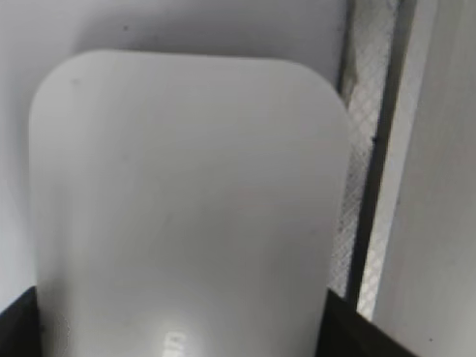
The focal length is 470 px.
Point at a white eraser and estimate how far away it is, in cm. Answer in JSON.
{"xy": [176, 243], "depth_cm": 9.5}
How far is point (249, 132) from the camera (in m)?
0.09
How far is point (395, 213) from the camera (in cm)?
13.1
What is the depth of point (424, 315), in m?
0.14
